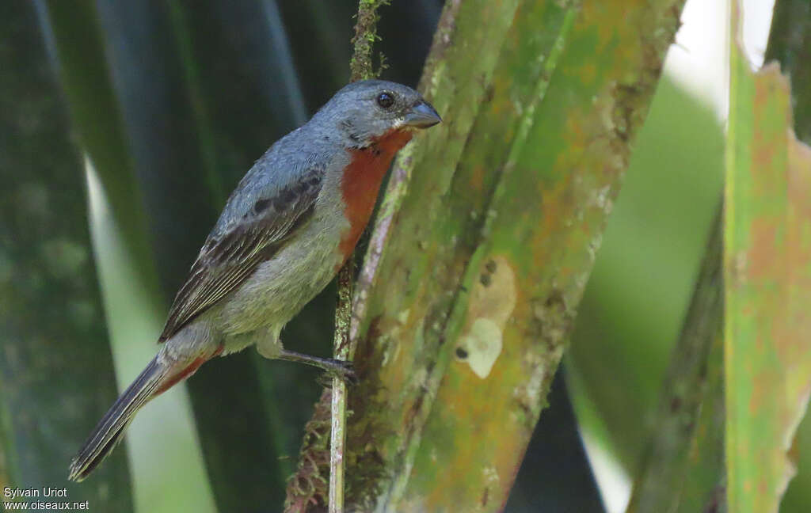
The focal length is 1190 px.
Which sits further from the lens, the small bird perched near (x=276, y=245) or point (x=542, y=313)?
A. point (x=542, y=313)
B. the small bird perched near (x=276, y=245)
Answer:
B.
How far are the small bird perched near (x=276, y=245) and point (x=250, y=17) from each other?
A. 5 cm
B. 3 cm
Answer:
A.
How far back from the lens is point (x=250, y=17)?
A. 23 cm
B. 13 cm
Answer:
A.
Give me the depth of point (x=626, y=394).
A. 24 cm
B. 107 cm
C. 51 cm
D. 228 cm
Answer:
A.
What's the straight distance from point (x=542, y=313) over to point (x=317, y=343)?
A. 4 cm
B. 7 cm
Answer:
B.
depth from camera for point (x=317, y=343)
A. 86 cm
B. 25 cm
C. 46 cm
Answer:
B.
